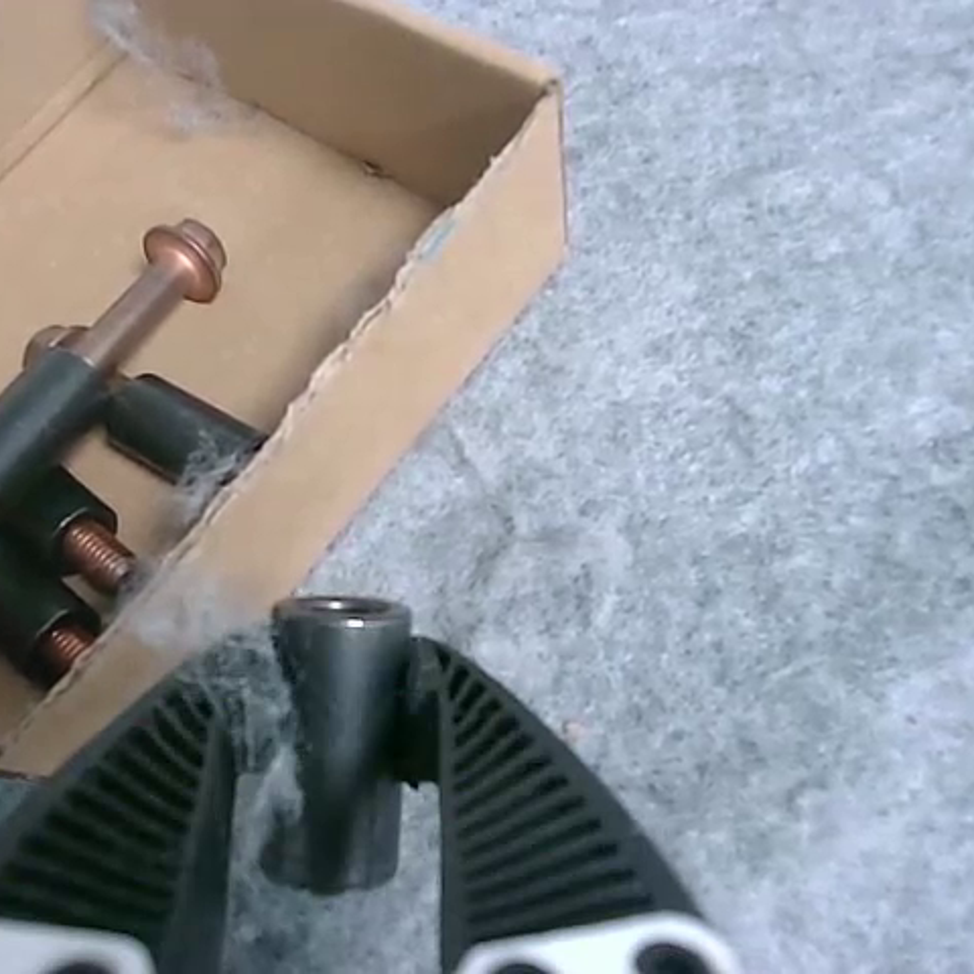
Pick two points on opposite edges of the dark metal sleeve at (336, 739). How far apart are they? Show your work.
Actual size ≈ 3.7 cm
Edges: (330, 894), (343, 600)
Size in the image = sqrt((343 - 330)^2 + (894 - 600)^2) = 294 px
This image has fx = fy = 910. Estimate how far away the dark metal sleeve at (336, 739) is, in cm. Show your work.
Depth = focal length * actual size / size in the image = 910 * 3.7 / 294 = 11.5 cm
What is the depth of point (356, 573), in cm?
19.0
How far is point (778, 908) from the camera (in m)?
0.149
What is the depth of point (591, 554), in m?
0.180
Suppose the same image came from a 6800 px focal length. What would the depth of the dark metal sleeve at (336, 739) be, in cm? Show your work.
Depth = focal length * actual size / size in the image = 6800 * 3.7 / 294 = 85.6 cm
